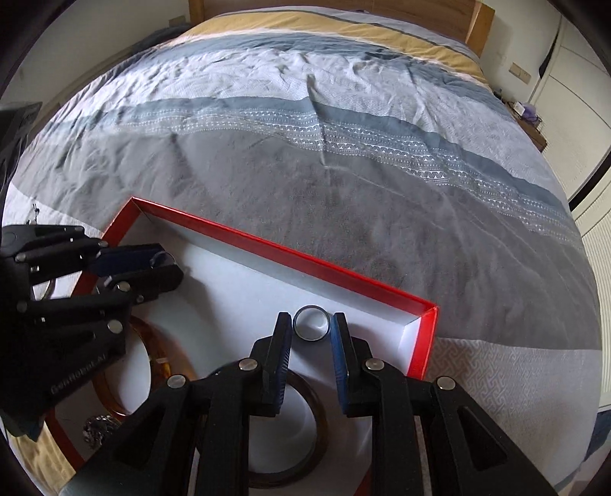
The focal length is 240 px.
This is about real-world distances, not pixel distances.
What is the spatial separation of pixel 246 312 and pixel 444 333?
0.122m

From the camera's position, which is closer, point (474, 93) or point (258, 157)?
point (258, 157)

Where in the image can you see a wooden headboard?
(343, 7)

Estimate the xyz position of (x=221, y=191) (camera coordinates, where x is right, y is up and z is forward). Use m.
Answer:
(-0.072, 0.055, 0.175)

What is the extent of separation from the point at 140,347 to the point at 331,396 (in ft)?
0.400

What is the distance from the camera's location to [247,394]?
0.066m

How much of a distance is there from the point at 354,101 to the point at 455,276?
0.872ft

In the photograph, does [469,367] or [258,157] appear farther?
[258,157]

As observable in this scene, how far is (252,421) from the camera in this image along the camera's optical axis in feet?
0.334

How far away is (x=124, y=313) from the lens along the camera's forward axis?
3.23 inches

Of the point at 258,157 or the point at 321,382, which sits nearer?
the point at 321,382

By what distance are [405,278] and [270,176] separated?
0.132 meters

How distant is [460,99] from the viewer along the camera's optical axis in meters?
0.370

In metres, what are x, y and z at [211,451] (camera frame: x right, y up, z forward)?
(-0.024, -0.047, 0.039)

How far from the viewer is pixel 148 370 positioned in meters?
0.110

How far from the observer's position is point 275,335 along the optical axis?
0.099m

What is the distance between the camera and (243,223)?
0.158 m

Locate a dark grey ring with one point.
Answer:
(311,327)

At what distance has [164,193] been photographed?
0.571ft
